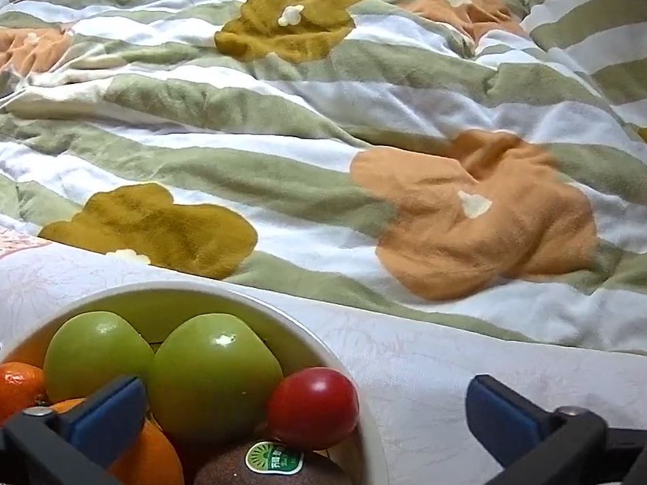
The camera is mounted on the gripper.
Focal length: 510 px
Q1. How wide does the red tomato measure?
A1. 3.3 cm

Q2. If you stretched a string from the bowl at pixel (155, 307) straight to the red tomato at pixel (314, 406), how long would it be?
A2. 10.2 cm

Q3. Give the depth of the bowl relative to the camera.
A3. 23.8 cm

